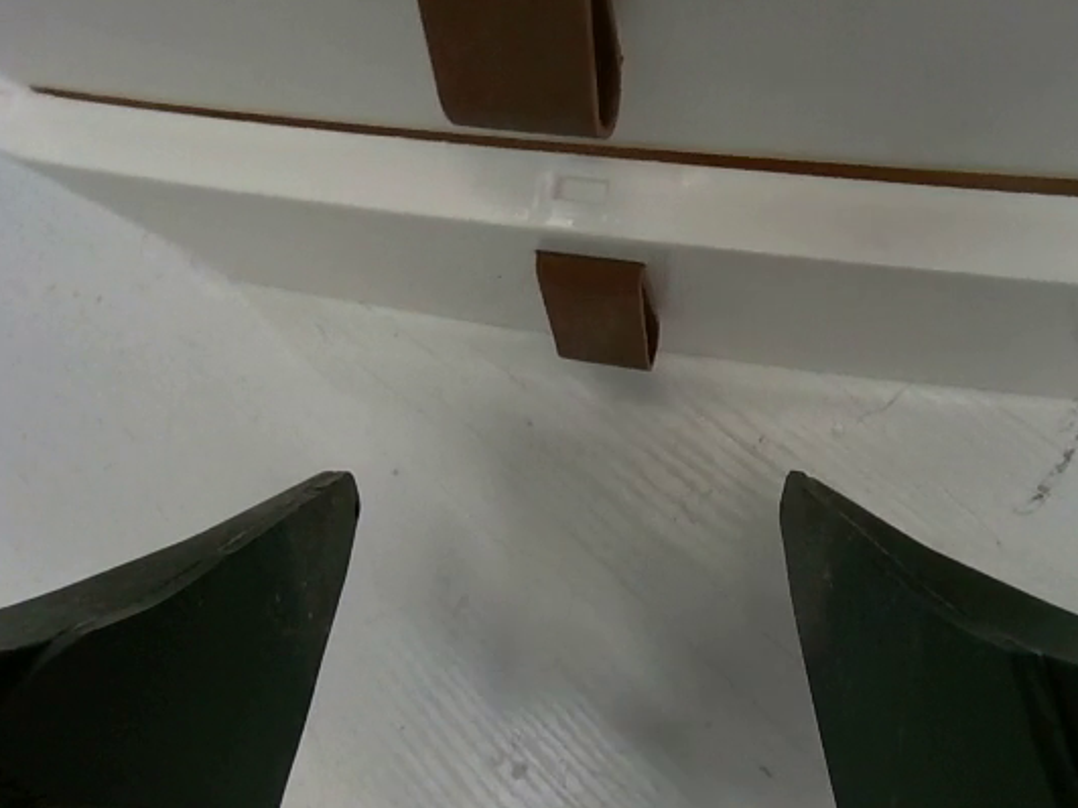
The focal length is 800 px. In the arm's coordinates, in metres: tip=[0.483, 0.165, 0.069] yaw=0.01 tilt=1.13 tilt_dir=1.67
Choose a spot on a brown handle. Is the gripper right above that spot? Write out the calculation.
Brown handle: pixel (514, 5)
Where the gripper would land: (605, 520)
Gap right in the picture ≈ 0.009 m, after correcting for the viewing angle (in raw pixels, the point is left of the landing spot)
Gap up in the picture ≈ 0.044 m
Picture right, in the arm's axes = (cos(yaw), sin(yaw)) = (cos(0.01), sin(0.01)) = (1.000, 0.010)
Picture up, in the arm's axes = (-sin(yaw), cos(yaw)) = (-0.010, 1.000)
Move = gap right × picture right + gap up × picture up = 0.009 × (1.000, 0.010) + 0.044 × (-0.010, 1.000) = (0.009, 0.044) m
Goal = tip + move = (0.483, 0.165) + (0.009, 0.044) = (0.492, 0.209) m
Length of the move = √(0.009² + 0.044²) = 0.045 m
Lined up (within 0.02 m)? 0.045 ≥ 0.02, so no
